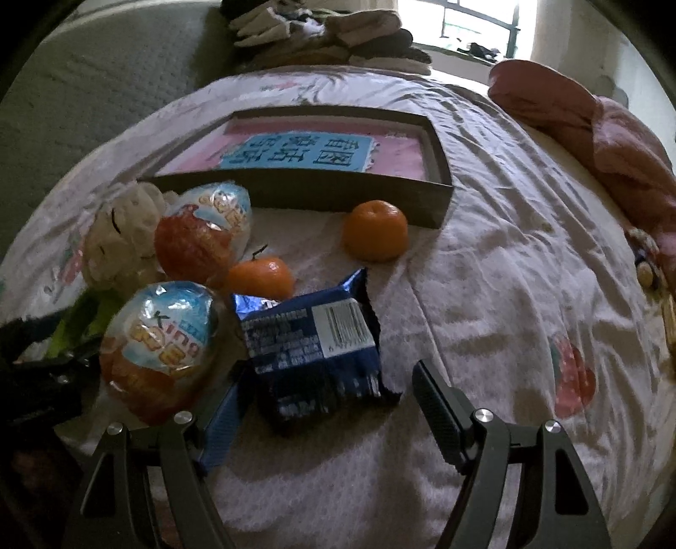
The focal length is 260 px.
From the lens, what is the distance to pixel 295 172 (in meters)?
0.17

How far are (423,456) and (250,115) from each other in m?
0.46

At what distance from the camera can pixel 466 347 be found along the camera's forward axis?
0.12m

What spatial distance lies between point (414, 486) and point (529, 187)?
1.097 ft

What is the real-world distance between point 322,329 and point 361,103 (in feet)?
1.59

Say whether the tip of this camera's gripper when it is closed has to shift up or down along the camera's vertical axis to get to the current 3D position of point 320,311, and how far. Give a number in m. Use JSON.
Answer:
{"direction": "up", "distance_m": 0.030}

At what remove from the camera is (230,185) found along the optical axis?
0.14m

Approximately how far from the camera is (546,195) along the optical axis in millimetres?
224

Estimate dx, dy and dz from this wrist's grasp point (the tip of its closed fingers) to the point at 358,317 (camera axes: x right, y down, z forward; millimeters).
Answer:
(9, -27, -22)

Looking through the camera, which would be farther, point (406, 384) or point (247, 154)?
point (247, 154)

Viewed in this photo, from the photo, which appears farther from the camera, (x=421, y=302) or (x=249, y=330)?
(x=421, y=302)

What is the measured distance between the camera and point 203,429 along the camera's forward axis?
0.211ft

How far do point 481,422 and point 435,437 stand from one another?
0.070 ft

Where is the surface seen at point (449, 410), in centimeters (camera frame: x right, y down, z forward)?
(3.8, 3.9, 7.6)

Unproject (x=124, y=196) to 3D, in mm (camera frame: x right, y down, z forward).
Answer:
(-149, -70, 127)

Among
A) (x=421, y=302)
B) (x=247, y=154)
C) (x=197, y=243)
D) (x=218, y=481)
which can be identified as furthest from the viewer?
(x=247, y=154)

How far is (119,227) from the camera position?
12.7 cm

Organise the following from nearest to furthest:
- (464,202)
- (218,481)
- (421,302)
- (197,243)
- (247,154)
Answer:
(218,481), (197,243), (421,302), (464,202), (247,154)

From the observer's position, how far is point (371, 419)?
0.358 ft

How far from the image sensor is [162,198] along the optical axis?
0.14 m

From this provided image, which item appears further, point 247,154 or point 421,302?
point 247,154

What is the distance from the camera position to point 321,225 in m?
0.18

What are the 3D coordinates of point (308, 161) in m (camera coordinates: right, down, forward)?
(-0.027, -0.134, 0.235)

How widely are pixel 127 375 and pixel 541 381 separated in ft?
0.64

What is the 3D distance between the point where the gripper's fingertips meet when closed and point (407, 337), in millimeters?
39

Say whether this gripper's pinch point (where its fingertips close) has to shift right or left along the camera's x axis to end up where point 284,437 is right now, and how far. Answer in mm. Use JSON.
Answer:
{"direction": "left", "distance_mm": 25}

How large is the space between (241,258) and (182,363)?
7.7 cm
